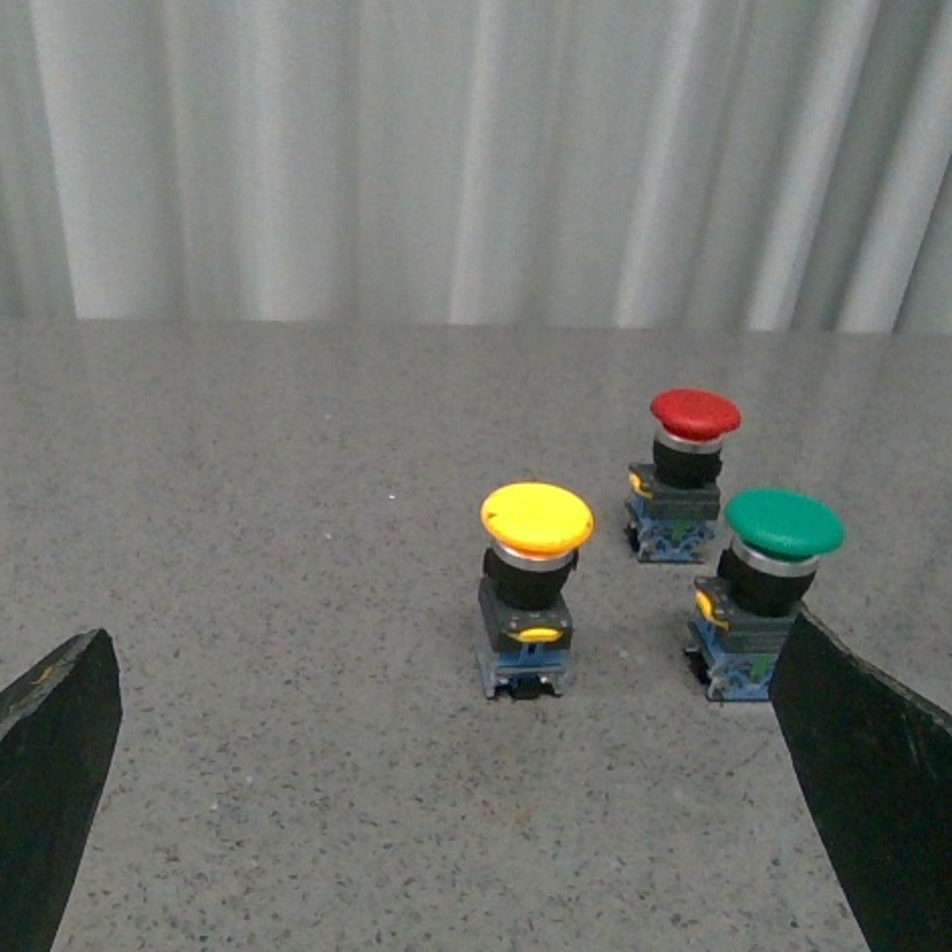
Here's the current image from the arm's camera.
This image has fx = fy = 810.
1. Can you tell me whether the red-capped button @ [694, 416] or the yellow cap @ [529, 517] is farther from the gripper's fingertips?
The red-capped button.
2. Along the horizontal axis of the image, is the yellow cap @ [529, 517] left or right of the green-capped button @ [779, 523]?
Left.
